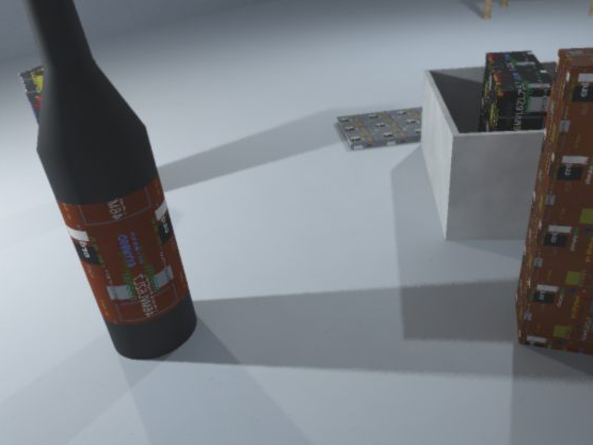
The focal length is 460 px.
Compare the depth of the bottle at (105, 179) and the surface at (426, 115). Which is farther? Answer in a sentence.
The surface at (426, 115) lies farther out.

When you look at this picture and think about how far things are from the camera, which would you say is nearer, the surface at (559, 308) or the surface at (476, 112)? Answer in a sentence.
It's the surface at (559, 308).

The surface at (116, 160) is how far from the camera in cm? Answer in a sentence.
The camera is 31.2 centimetres from the surface at (116, 160).

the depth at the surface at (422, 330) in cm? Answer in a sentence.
It's roughly 39.0 centimetres from the lens.

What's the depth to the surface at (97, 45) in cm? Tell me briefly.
Around 247.0 centimetres.

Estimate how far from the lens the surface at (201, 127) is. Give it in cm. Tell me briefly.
Roughly 96.5 centimetres from the viewpoint.

